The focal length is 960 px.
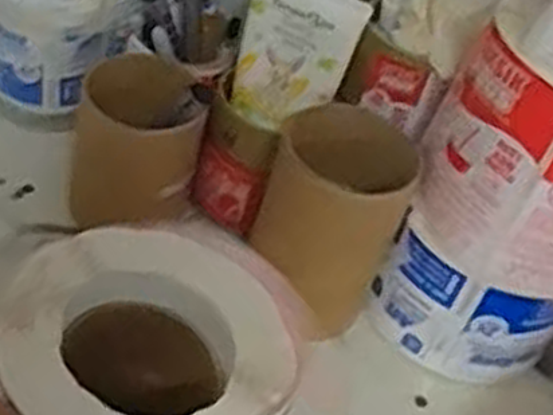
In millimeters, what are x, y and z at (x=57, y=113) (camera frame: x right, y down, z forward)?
(-163, -69, 698)

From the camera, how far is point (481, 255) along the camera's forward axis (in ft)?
1.884

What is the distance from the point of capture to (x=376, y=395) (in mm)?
620

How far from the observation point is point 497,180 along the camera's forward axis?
21.36 inches

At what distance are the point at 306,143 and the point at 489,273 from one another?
124mm

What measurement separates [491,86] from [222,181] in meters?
0.199

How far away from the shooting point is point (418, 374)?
0.640m

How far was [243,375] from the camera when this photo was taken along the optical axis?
0.437 metres

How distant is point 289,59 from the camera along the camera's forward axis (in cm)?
61.8

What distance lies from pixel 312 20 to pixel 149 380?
0.778 ft

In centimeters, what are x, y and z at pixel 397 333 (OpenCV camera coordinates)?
(7.2, 7.7, 64.0)

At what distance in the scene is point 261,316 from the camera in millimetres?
472

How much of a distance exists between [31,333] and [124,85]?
0.743 feet

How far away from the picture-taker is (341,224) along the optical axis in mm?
573

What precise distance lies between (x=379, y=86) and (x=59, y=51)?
0.219 m

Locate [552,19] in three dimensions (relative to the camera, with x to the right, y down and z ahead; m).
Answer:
(0.131, -0.093, 0.495)

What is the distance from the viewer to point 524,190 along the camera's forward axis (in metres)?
0.536
